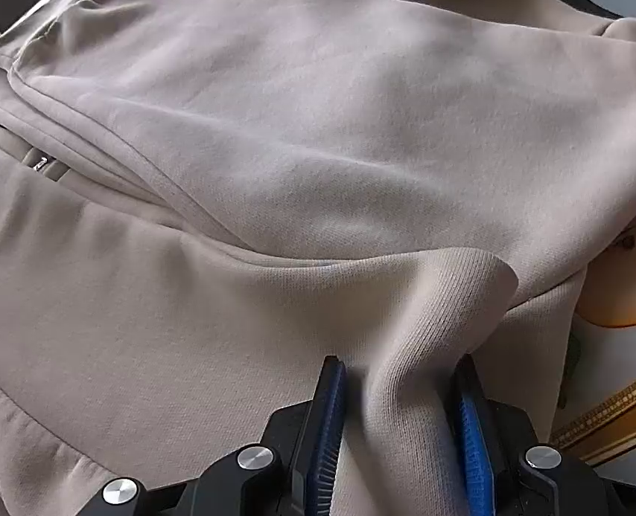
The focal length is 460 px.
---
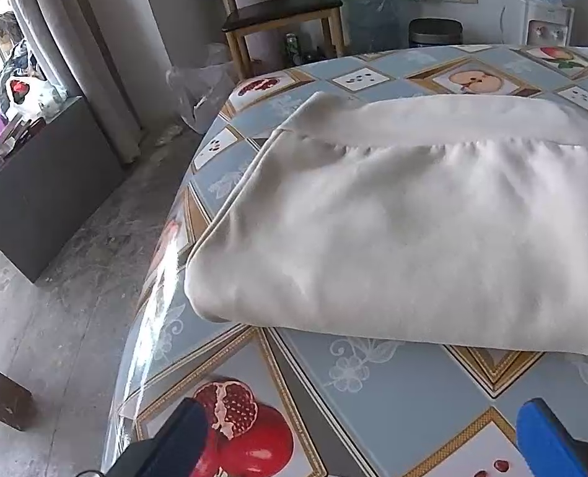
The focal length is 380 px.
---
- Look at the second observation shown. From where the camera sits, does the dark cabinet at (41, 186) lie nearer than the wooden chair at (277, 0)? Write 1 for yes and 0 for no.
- 1
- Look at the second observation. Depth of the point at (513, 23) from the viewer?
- The point at (513, 23) sits about 1.37 metres away.
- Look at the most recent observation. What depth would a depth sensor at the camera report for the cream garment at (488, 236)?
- I'd say 0.20 metres.
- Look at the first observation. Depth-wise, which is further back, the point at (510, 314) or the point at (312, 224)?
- The point at (312, 224), I'd say.
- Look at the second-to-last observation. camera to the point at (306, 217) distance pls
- Roughly 0.14 metres.
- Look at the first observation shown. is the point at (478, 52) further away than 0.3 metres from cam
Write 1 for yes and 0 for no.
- 0
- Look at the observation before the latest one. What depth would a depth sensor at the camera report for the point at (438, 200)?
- Around 0.14 metres.
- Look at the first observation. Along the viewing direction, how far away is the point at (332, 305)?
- Around 0.12 metres.
